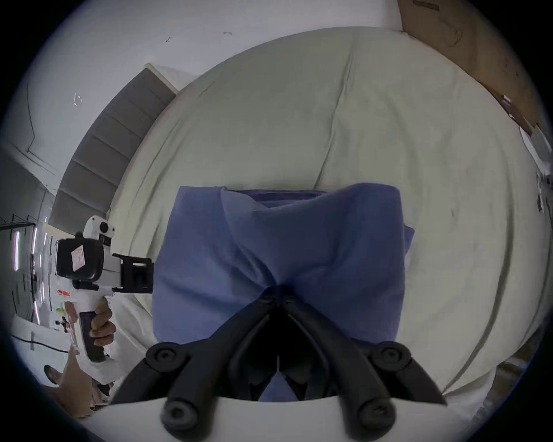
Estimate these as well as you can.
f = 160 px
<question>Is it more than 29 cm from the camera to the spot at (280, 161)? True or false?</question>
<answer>False.</answer>
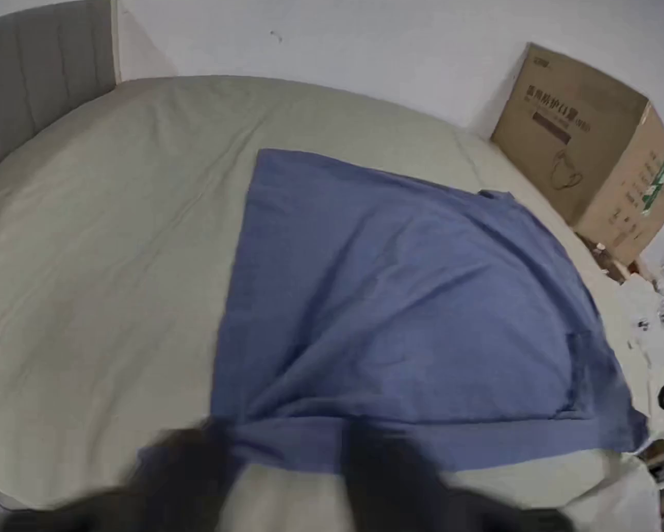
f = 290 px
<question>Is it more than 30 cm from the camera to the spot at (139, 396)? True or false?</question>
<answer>False.</answer>
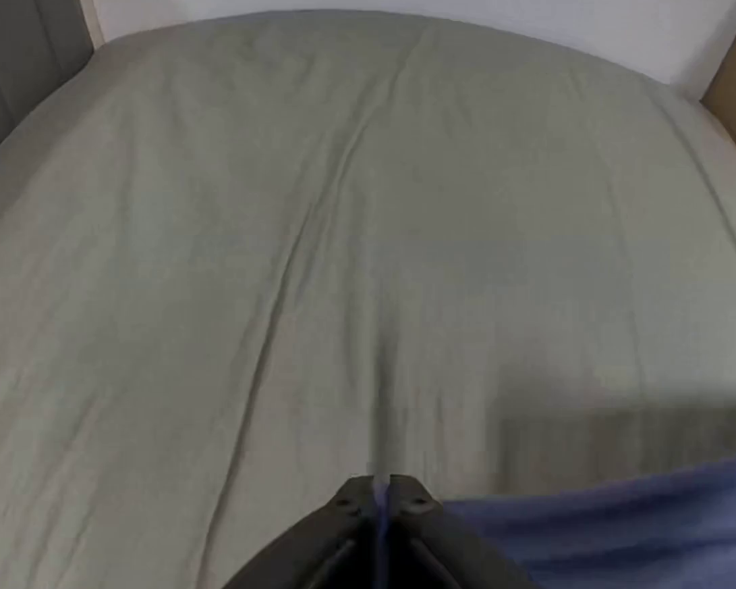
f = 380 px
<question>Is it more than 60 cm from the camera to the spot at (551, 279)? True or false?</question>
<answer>False.</answer>
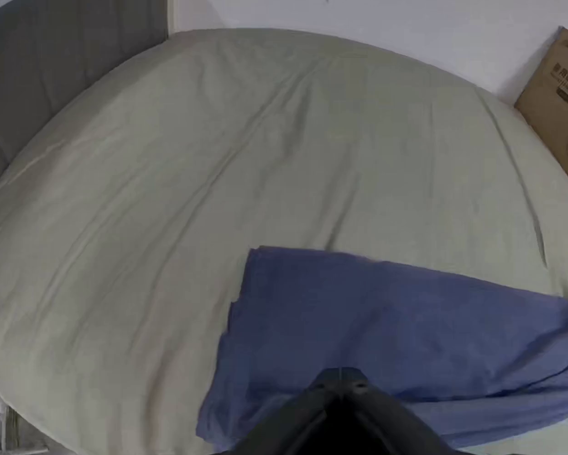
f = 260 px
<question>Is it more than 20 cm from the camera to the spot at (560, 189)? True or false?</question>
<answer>True.</answer>
